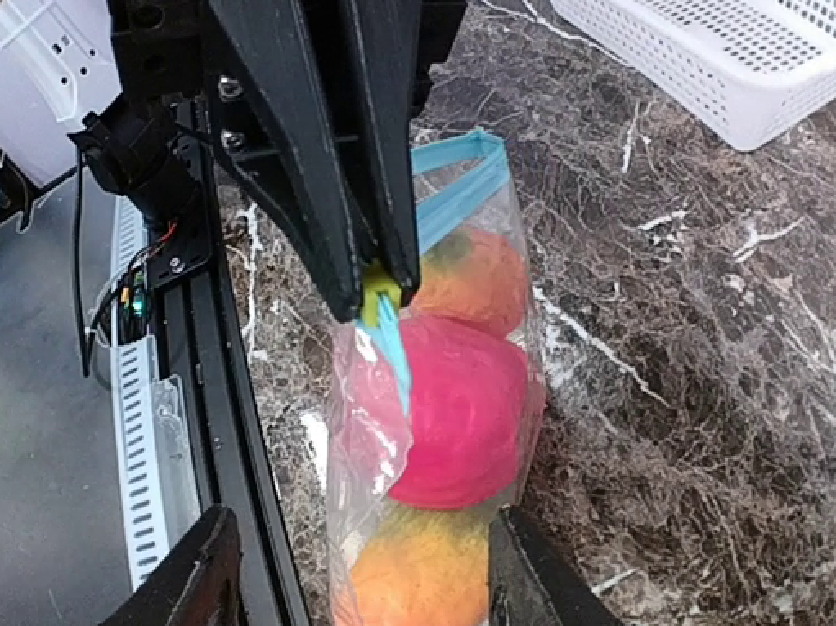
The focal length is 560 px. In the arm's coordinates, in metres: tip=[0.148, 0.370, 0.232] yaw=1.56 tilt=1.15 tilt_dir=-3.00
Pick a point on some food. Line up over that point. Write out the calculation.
Food: at (452, 386)
Going straight down, the gripper lands at: (458, 575)
Gap right in the image ≈ 0.007 m
Gap up in the image ≈ 0.058 m
Image right, in the arm's axes = (cos(yaw), sin(yaw)) = (cos(1.56), sin(1.56)) = (0.011, 1.000)
Image up, in the arm's axes = (-sin(yaw), cos(yaw)) = (-1.000, 0.011)
Move = gap right * image right + gap up * image up = 0.007 * (0.011, 1.000) + 0.058 * (-1.000, 0.011) = (-0.058, 0.008) m
New position = tip + move = (0.148, 0.370) + (-0.058, 0.008) = (0.090, 0.378) m
Length of the move = sqrt((-0.058)^2 + 0.008^2) = 0.059 m
Lined up to begin with (within 0.02 m)? 0.059 >= 0.02, so no
